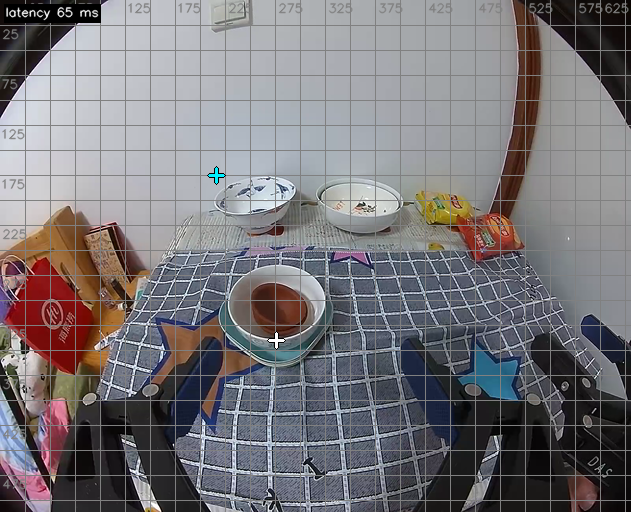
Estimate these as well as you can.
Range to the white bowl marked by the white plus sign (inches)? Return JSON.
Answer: {"estimate_in": 10.1}
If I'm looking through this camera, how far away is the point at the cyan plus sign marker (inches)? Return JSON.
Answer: {"estimate_in": 21.7}
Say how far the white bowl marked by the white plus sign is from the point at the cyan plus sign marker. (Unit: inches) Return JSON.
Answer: {"estimate_in": 19.1}
